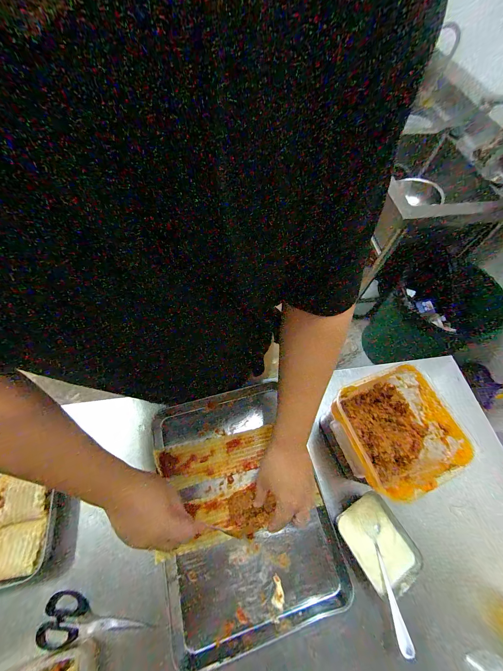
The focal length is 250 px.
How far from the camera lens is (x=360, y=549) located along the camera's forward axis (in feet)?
1.446

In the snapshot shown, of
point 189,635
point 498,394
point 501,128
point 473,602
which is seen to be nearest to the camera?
point 501,128

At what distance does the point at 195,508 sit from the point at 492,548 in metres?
0.592

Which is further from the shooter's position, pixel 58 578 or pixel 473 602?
pixel 473 602

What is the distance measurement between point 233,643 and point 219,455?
0.888ft

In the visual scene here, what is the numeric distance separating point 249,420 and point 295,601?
302mm

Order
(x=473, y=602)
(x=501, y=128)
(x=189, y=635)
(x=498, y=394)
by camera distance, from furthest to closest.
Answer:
1. (x=498, y=394)
2. (x=473, y=602)
3. (x=189, y=635)
4. (x=501, y=128)

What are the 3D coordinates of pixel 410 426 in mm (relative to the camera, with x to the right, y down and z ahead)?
(292, 168, 466)

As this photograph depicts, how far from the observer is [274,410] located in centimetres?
55.6

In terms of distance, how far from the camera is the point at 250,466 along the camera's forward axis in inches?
20.44

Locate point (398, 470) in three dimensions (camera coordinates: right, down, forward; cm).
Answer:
(24.3, 22.3, 42.0)

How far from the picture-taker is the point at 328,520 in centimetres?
47.0

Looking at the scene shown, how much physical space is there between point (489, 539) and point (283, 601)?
435mm

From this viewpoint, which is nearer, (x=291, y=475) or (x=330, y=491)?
(x=291, y=475)

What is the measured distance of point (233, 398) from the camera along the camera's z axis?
1.902 ft

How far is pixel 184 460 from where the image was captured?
1.731 ft

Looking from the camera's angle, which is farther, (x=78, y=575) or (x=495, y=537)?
(x=495, y=537)

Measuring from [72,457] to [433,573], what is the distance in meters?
0.716

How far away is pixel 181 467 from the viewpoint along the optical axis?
20.47 inches

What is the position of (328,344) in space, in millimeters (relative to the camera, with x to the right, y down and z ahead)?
(111, 14, 363)

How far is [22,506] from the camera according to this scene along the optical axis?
0.446 meters

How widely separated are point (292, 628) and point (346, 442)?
307 millimetres

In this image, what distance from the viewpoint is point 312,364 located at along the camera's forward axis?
0.381 meters
